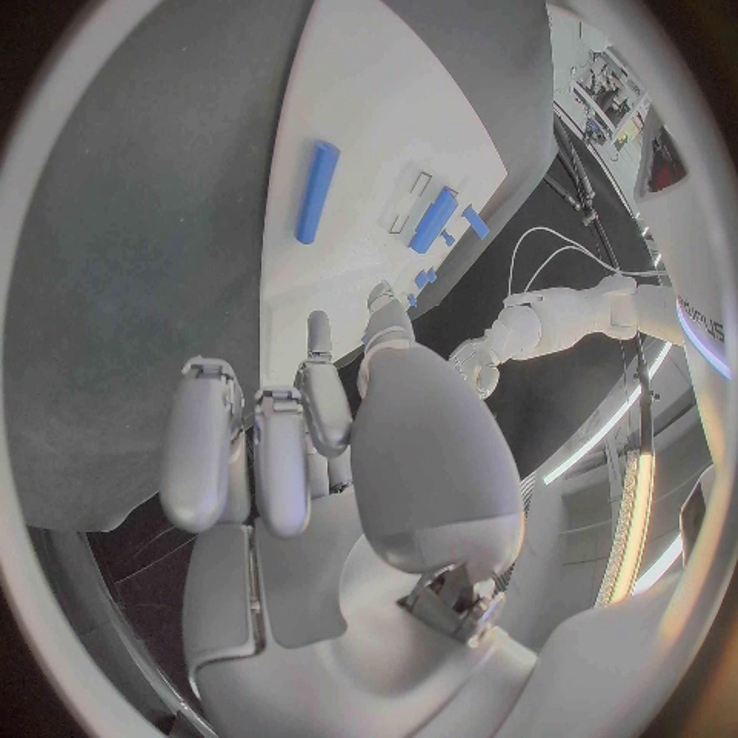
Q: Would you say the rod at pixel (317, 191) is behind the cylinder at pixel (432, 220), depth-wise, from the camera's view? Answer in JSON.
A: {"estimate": false}
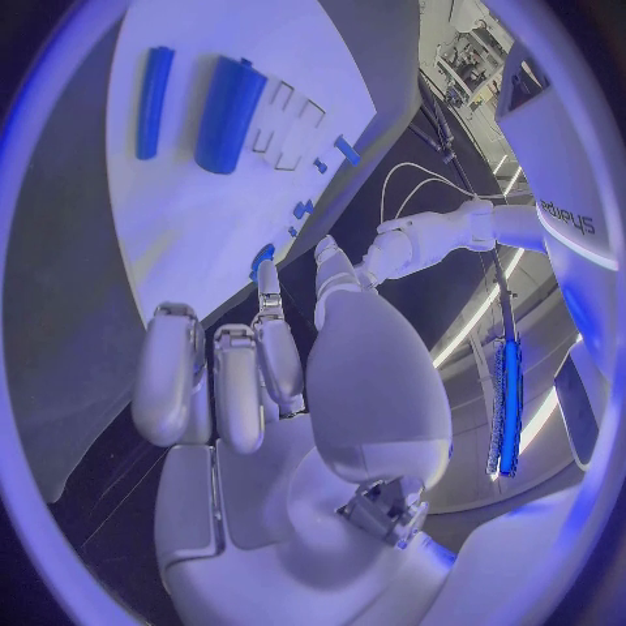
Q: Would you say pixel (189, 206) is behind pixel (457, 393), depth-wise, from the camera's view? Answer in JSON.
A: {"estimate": false}
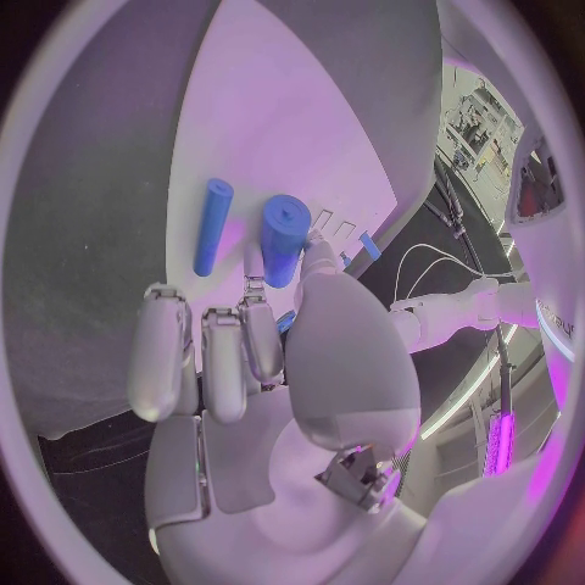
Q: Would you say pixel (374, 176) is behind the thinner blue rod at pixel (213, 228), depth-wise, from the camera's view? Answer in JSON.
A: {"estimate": true}
